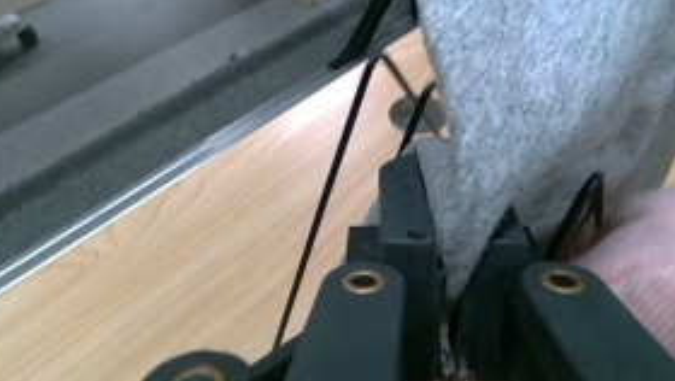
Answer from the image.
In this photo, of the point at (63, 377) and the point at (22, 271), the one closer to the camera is the point at (63, 377).
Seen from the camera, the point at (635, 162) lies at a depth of 15.7cm.
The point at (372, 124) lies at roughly 42.6cm from the camera.
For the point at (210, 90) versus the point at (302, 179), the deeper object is the point at (210, 90).
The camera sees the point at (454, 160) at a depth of 8.8cm.
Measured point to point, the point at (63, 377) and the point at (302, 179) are 19.1cm apart.
